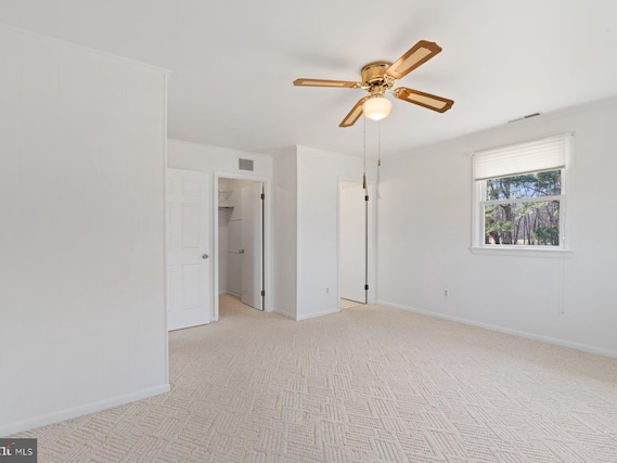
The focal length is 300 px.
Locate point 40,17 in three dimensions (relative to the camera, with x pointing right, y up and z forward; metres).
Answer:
(-1.54, 1.23, 1.72)

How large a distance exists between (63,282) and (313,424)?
73.2 inches

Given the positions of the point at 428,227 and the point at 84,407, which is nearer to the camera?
the point at 84,407

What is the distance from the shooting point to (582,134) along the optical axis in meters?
3.02

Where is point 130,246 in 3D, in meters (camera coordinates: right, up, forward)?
(-1.29, -0.11, 2.16)

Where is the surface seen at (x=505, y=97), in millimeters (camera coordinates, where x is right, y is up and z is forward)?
(1826, 1244, 2747)

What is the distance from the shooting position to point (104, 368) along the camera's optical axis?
6.77 feet

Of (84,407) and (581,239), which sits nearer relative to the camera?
(84,407)

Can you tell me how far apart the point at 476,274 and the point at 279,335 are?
2.65 m

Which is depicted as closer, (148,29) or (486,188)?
(148,29)

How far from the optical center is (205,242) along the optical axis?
13.6ft

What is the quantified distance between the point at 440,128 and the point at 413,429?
3.16m

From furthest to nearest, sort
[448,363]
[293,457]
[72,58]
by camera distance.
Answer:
[448,363]
[72,58]
[293,457]

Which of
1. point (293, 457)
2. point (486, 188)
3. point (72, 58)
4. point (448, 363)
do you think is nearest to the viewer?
point (293, 457)

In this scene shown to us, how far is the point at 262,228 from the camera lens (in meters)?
4.68

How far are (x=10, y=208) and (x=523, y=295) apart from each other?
184 inches

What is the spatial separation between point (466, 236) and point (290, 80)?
3.03 metres

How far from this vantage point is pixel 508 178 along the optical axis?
3623 mm

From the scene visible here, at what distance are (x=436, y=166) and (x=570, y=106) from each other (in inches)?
61.4

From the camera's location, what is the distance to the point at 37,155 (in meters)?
1.86

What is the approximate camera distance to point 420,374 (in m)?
2.57

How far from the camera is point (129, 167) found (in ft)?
7.11

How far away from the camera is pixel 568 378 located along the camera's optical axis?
2455mm
